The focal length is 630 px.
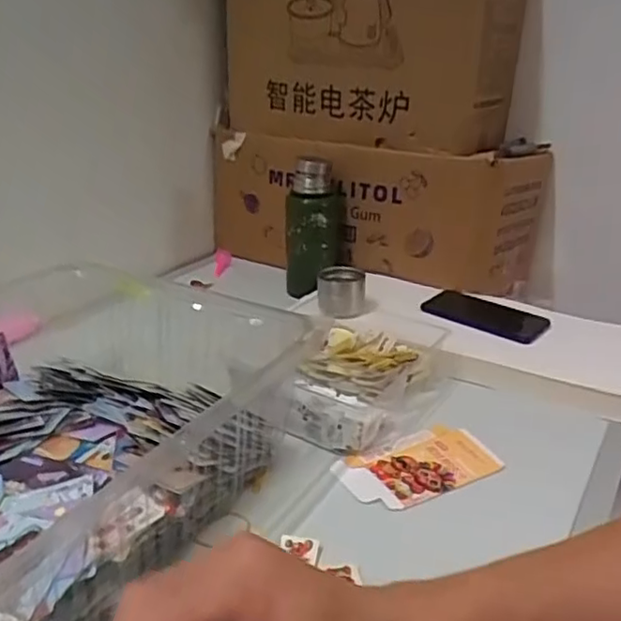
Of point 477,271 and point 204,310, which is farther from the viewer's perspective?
point 477,271

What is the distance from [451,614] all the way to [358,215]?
0.82 metres

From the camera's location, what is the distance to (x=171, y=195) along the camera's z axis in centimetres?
126.8

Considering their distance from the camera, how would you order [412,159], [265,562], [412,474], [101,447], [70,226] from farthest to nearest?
[70,226] → [412,159] → [412,474] → [101,447] → [265,562]

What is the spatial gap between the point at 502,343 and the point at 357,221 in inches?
13.78

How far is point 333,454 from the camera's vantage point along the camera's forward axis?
61.9cm

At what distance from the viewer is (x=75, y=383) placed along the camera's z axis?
0.62 m

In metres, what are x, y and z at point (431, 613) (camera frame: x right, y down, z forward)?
(0.055, 0.136, 0.283)

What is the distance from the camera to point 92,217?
1335 mm

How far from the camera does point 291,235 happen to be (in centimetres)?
98.5

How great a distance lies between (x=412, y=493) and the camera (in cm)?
56.8

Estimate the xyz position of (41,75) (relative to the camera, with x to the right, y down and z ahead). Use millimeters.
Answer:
(-492, -430, 1169)

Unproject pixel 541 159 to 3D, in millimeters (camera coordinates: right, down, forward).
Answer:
(412, -268, 1124)

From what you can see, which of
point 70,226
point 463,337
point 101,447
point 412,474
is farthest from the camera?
point 70,226

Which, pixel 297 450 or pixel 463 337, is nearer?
pixel 297 450

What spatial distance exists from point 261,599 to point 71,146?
1191mm

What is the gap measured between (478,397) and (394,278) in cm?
34.1

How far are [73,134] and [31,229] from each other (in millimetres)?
225

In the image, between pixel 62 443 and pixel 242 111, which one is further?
pixel 242 111

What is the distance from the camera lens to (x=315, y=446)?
627 millimetres

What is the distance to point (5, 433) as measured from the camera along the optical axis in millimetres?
541

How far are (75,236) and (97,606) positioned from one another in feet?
3.40

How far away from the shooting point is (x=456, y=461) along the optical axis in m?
0.61
